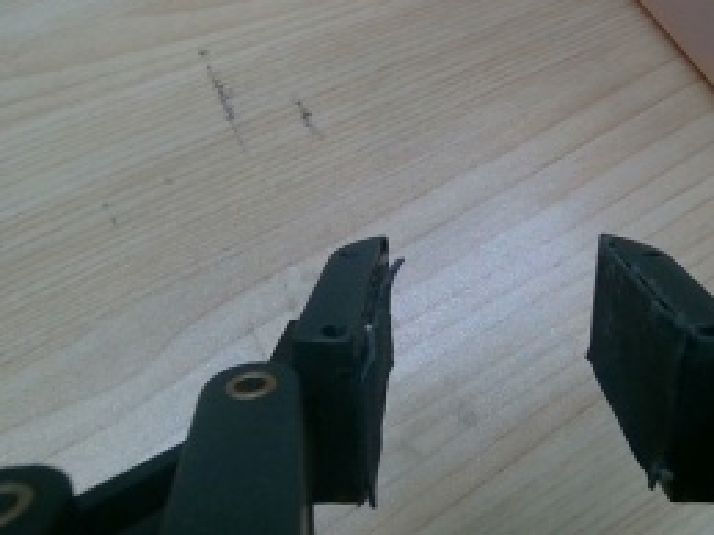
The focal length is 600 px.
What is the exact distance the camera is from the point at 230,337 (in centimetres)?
16.6

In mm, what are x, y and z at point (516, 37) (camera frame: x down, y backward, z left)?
(-75, -188, -52)

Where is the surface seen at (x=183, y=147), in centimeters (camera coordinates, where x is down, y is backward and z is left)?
(-3.6, -18.7, 5.2)

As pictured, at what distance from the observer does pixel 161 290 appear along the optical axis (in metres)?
0.173

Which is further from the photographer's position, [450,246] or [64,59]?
[64,59]

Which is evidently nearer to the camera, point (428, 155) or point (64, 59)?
point (428, 155)

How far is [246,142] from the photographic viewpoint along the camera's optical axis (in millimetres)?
185

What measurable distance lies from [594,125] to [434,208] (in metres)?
0.057

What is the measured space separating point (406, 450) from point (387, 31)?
0.130 m

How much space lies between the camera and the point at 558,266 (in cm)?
16.3

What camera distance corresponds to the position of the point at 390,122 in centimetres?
18.3

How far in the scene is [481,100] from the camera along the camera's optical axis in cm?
18.2

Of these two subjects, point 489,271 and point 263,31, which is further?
point 263,31

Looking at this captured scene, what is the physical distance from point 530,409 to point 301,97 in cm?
11.5

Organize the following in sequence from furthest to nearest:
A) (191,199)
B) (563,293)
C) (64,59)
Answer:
(64,59) > (191,199) > (563,293)

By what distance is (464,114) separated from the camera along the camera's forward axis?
0.181 meters

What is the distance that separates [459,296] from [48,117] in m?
0.138

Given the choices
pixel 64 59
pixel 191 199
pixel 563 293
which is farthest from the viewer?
pixel 64 59

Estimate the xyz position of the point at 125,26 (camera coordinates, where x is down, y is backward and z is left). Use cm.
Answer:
(-7.9, -20.4, 7.5)

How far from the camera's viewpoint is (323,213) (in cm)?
17.5

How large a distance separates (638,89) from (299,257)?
0.385 ft

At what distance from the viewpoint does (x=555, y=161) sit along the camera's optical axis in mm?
173
